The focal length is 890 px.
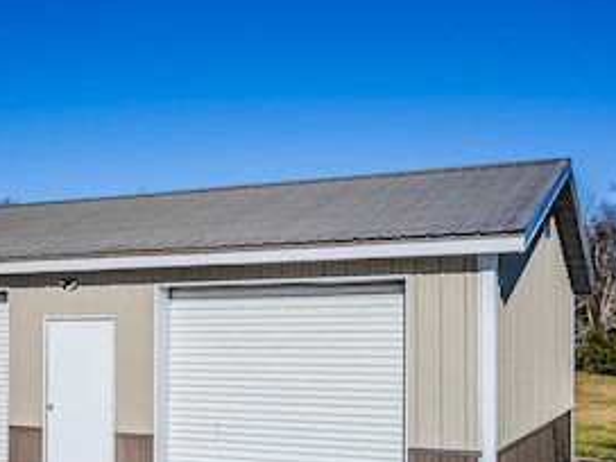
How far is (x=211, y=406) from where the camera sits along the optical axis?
9.70 meters

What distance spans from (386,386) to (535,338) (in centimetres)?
300

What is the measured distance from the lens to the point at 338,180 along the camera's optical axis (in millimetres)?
12963

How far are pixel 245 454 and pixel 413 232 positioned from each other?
299cm

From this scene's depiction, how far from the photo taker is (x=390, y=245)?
28.7 ft

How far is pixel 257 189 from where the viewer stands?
13.3m

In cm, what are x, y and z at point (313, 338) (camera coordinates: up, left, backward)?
(-114, -5, -940)

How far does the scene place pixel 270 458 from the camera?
30.9ft

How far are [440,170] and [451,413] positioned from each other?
181 inches

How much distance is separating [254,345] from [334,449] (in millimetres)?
1400

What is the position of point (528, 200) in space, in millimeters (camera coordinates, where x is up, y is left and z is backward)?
(282, -2214, -9647)

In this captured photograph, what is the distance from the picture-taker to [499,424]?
8866 mm

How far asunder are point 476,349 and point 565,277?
19.0 feet

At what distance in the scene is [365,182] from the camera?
12607 mm

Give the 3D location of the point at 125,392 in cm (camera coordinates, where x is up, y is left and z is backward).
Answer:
(-183, 206, -981)

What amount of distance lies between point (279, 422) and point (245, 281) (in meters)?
1.55

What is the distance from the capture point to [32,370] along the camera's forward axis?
33.7 ft

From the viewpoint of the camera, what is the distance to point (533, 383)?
11.0 m
